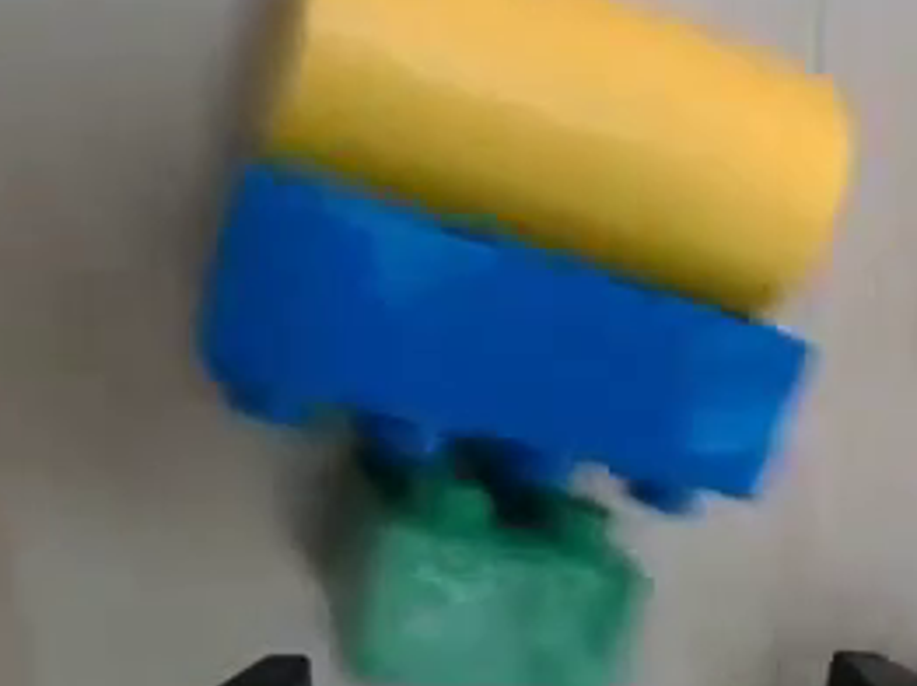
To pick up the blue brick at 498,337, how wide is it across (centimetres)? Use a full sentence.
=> Measured across, the blue brick at 498,337 comes to 2.3 cm.
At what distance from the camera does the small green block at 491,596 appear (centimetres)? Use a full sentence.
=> From the lens, the small green block at 491,596 is about 15.0 cm away.
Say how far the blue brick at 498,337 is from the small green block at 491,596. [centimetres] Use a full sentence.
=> A straight line from the blue brick at 498,337 to the small green block at 491,596 would be 4.1 cm long.
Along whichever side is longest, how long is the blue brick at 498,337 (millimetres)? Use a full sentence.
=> Tip to tip, the blue brick at 498,337 measures about 69 mm.
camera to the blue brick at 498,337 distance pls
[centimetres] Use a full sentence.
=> The blue brick at 498,337 is at a depth of 12.2 cm.
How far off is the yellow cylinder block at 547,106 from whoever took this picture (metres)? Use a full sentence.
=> Looking through the camera, the yellow cylinder block at 547,106 is about 0.117 m away.
